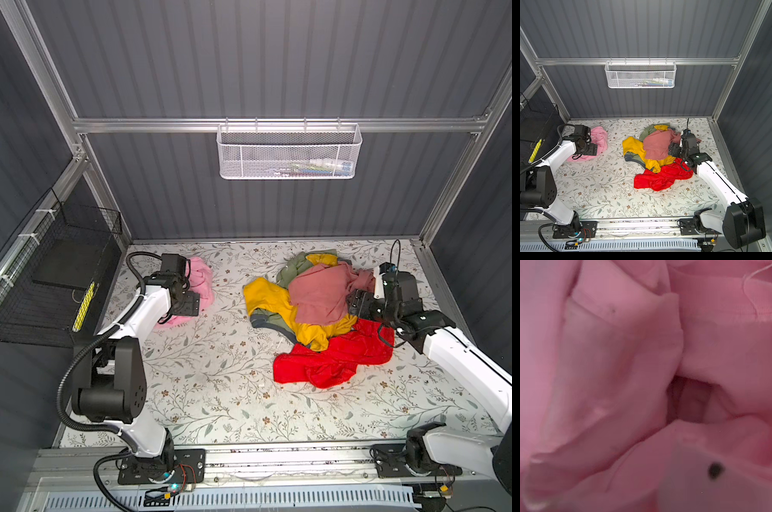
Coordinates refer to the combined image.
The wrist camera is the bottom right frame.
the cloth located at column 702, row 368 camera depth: 15.8 cm
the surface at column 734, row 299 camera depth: 15.6 cm
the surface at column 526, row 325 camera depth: 12.0 cm
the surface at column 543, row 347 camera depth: 12.2 cm
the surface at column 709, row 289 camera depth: 16.3 cm
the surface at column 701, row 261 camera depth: 16.6 cm
